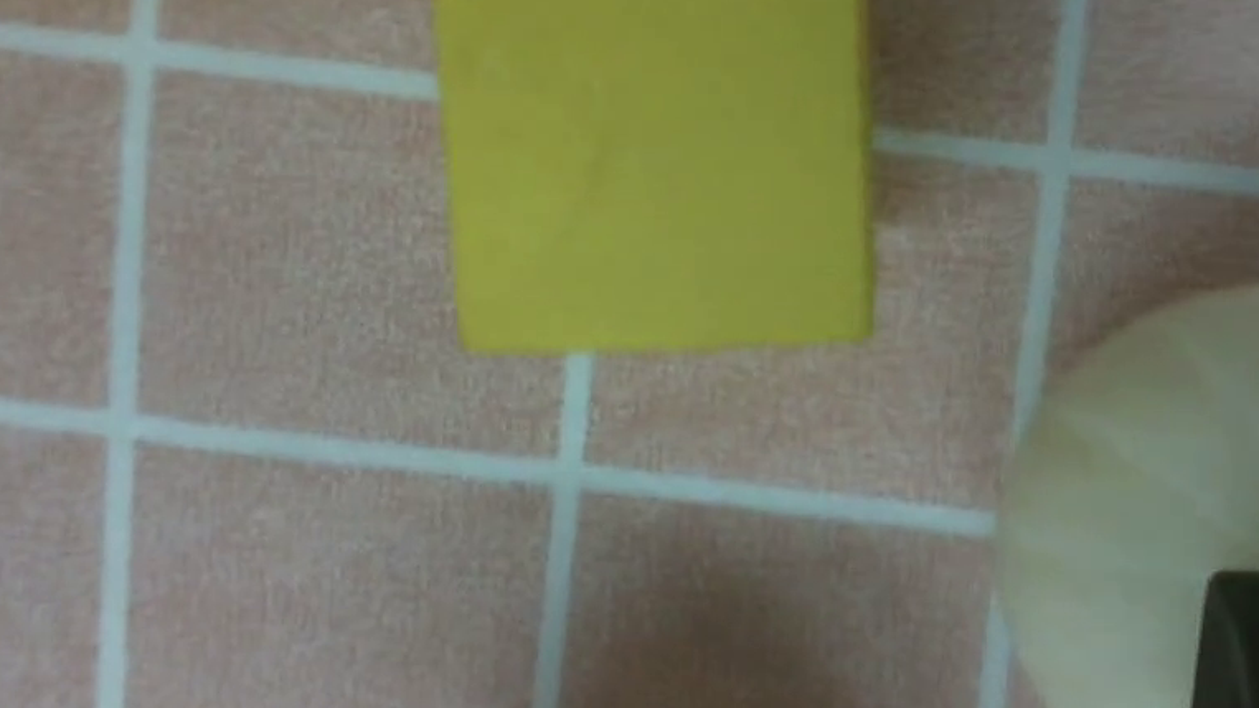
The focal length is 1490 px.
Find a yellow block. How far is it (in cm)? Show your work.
Position in the image: (654, 58)
Endpoints: (447, 146), (869, 133)
Size in pixels = sqrt((869 - 447)**2 + (146 - 133)**2) = 422 px
Physical size ~ 3.1 cm
Depth = focal length * physical size / size in pixels = 1490 * 3.1 / 422 = 10.9 cm
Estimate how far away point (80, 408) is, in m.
0.147
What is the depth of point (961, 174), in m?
0.139
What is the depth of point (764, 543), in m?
0.145
